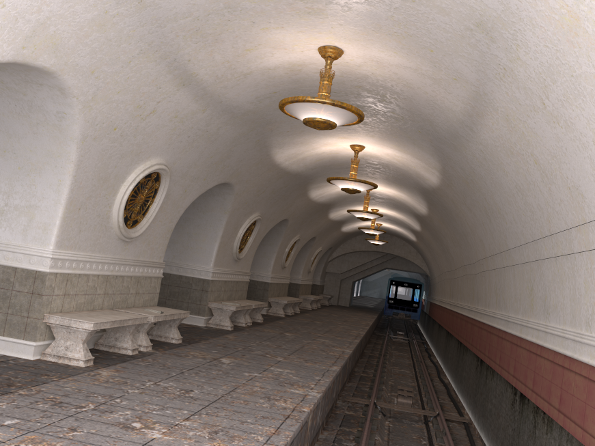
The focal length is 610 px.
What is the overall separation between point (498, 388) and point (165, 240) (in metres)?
5.96

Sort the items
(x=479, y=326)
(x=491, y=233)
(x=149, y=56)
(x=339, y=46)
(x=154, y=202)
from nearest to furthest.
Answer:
(x=149, y=56) → (x=339, y=46) → (x=154, y=202) → (x=491, y=233) → (x=479, y=326)

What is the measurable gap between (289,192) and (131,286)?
6.56 metres

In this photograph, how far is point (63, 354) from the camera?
6818 mm

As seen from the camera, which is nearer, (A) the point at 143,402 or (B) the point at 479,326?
(A) the point at 143,402

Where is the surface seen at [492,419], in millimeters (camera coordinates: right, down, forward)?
(3235, 3245, 9975)

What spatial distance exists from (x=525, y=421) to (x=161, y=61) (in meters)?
6.24

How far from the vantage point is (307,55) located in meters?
7.31

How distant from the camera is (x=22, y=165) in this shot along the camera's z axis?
22.5 feet

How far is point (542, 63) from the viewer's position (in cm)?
462

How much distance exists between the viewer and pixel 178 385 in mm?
6527

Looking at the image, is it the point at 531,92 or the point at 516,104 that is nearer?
the point at 531,92

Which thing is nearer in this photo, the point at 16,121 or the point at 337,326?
the point at 16,121

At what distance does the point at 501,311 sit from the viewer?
9932 millimetres

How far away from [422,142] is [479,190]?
1.23 meters

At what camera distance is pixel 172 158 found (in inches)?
343

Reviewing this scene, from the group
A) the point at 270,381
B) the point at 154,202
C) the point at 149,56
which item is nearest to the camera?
the point at 149,56

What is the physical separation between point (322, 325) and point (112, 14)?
520 inches

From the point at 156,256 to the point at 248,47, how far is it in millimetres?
4158

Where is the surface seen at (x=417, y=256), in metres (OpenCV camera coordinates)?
(6.04, 1.68, 30.30)

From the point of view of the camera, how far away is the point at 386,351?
22.0 m

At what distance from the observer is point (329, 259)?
102 ft

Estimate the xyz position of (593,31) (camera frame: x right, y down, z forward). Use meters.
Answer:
(1.83, -1.18, 3.72)
